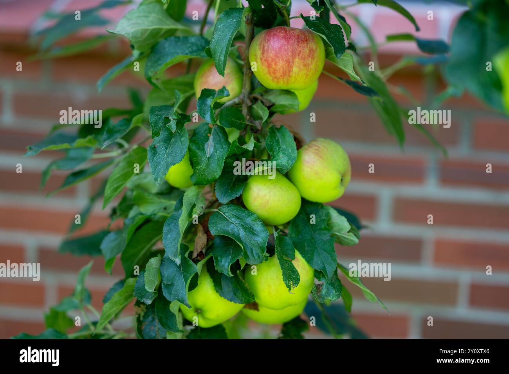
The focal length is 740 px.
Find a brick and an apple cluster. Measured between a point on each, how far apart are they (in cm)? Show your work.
Brick: pixel (61, 103), depth ≈ 138.2 cm
Apple cluster: pixel (279, 191), depth ≈ 72.8 cm
Offset in the image plane ≈ 41.8 cm
Depth offset = 138.2 - 72.8 = 65.4 cm
Total distance = √(offset in the image plane² + depth offset²) = √(41.8² + 65.4²) = 77.6 cm
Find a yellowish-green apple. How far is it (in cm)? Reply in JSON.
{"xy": [286, 57], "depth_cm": 70.5}
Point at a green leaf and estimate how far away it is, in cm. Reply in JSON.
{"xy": [313, 237], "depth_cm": 75.2}
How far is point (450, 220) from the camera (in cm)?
135.5
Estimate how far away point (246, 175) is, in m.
0.75
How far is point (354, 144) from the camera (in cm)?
135.3
